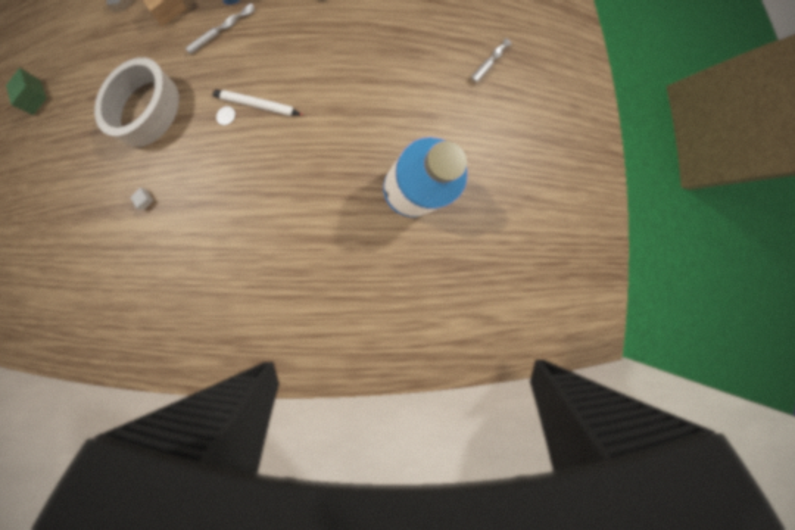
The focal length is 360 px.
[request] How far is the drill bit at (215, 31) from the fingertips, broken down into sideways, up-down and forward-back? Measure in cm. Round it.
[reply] 22 cm to the left, 19 cm up, 33 cm forward
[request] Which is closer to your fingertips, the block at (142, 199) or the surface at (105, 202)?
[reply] the block at (142, 199)
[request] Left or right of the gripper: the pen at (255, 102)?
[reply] left
